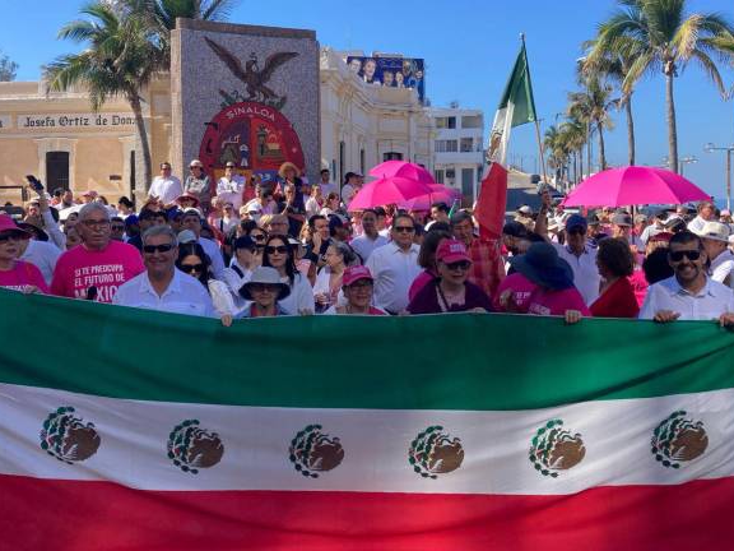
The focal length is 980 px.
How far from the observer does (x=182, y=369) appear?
15.4 ft

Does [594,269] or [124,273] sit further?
[594,269]

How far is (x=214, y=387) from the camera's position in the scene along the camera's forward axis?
4.69 m

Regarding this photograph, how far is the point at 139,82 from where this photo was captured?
32.4 meters

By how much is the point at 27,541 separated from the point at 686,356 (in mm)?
3245

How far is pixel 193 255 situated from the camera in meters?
6.52

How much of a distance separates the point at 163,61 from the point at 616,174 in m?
24.2

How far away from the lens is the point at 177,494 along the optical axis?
4581 mm

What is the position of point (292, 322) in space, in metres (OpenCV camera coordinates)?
(-0.37, 0.23, 4.77)

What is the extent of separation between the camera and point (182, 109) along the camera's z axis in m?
17.7

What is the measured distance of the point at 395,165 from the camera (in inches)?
547

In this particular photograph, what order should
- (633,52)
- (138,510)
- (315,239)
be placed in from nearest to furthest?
(138,510) → (315,239) → (633,52)

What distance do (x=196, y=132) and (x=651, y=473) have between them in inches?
559

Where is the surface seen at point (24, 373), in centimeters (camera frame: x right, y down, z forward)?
(-162, 46, 459)

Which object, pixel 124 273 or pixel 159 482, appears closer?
pixel 159 482

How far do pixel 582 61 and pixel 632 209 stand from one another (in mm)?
20823

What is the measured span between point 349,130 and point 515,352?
39.2 metres

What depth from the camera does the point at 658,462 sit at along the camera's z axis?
4.75 metres

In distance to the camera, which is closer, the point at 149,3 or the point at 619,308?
the point at 619,308

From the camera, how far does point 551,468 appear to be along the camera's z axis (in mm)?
4699

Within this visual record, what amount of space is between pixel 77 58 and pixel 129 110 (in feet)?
19.8

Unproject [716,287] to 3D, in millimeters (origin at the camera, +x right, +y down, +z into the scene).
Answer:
(1858, 64, 5235)

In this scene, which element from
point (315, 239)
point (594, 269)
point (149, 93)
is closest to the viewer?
point (594, 269)
